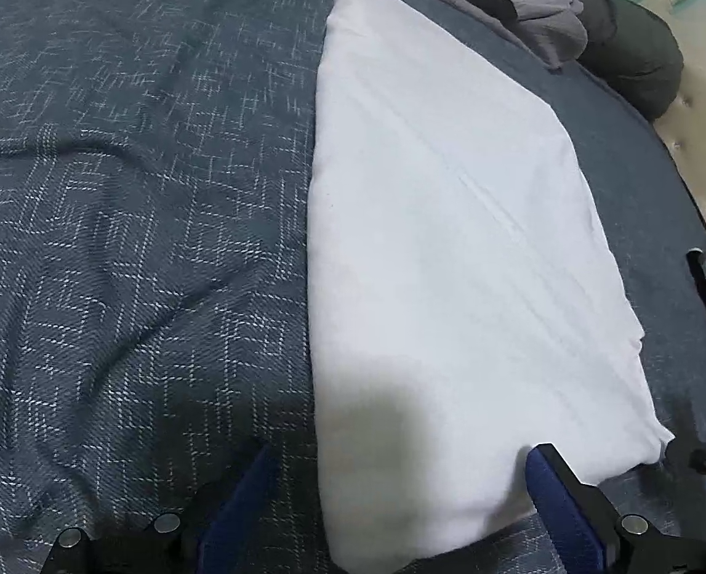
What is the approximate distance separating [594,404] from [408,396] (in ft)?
0.316

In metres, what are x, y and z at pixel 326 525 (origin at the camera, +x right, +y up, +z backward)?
(-0.010, -0.072, -0.097)

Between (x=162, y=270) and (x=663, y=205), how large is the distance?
2.320ft

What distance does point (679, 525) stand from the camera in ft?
0.560

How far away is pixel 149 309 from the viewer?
0.108 meters

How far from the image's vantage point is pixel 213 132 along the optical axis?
142 mm

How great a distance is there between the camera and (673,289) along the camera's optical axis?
1.086ft

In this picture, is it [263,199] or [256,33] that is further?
[256,33]

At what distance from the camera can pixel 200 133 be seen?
0.138m

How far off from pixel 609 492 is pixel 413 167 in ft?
0.712

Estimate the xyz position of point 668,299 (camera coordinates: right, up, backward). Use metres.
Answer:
(0.354, -0.002, -0.310)

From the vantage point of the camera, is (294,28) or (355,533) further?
(294,28)

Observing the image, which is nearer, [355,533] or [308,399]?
[355,533]

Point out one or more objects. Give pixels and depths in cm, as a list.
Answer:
- white cloth (460, 264): 14.3 cm
- bed (90, 227): 10.5 cm

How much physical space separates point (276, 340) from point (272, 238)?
0.038m

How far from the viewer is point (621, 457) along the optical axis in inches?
4.94

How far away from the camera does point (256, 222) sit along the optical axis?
13.6 centimetres

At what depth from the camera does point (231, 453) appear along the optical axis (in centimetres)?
10.6
